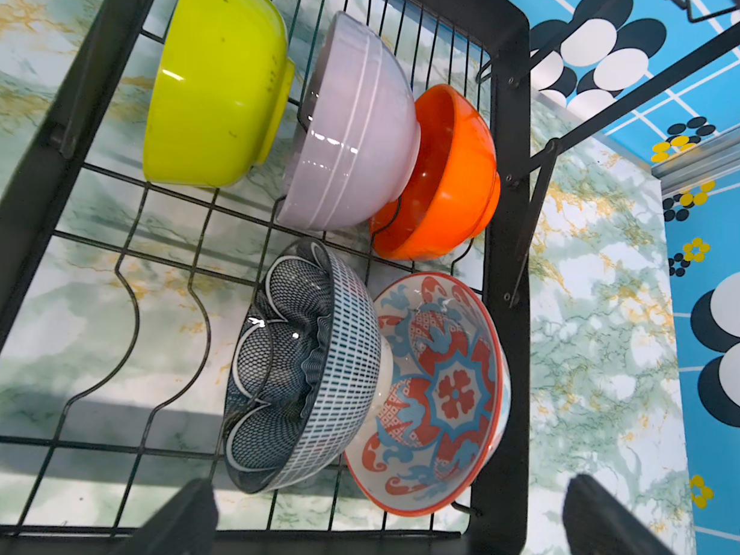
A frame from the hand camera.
Which direction, right or left, takes the gripper closer to the lime-green bowl at (225, 75)?

left

To get the lime-green bowl at (225, 75) onto the orange bowl at (442, 210), is the required image direction down or up?

down

Toward which side of the frame must the orange bowl at (442, 210) be moved to get to the lime-green bowl at (225, 75)? Say left or right.

left

